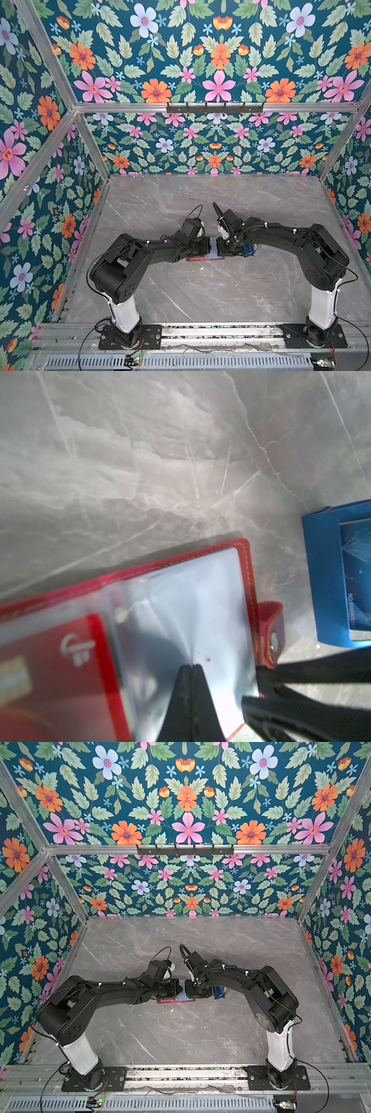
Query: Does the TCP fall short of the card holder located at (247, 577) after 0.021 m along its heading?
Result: Yep.
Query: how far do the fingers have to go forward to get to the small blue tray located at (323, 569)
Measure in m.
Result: ~0.08 m.
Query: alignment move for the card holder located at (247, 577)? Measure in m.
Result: Right by 0.03 m, then up by 0.02 m.
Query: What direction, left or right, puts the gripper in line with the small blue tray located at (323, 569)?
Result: Right.
